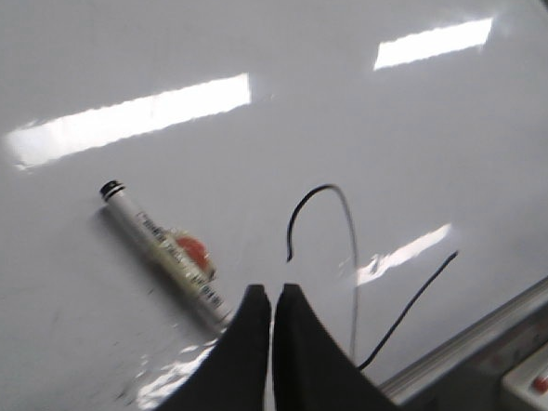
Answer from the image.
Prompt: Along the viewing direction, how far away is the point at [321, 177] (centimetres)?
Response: 37.4 cm.

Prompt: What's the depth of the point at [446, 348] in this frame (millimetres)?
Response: 356 mm.

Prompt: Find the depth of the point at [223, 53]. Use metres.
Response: 0.381 m.

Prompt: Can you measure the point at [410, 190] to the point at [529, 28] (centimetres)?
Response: 34.4 cm.

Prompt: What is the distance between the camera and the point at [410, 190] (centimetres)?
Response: 40.4 cm.

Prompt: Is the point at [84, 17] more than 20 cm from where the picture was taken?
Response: Yep.

